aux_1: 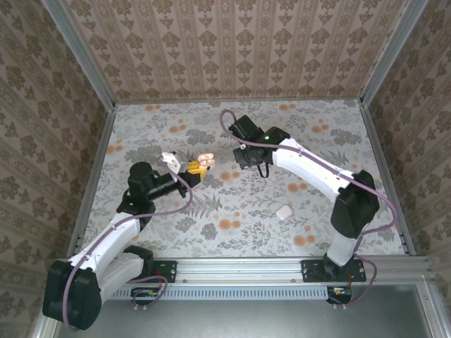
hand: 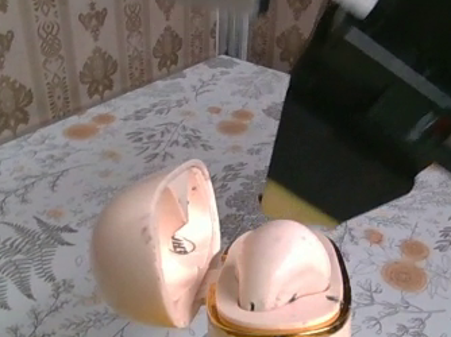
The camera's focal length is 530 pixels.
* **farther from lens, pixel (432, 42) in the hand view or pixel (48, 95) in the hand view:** pixel (48, 95) in the hand view
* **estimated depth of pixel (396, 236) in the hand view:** 48.7 cm
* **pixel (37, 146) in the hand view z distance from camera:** 61.0 cm
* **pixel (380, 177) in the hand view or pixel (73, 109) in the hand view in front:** pixel (380, 177) in the hand view
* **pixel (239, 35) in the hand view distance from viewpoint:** 93.1 cm
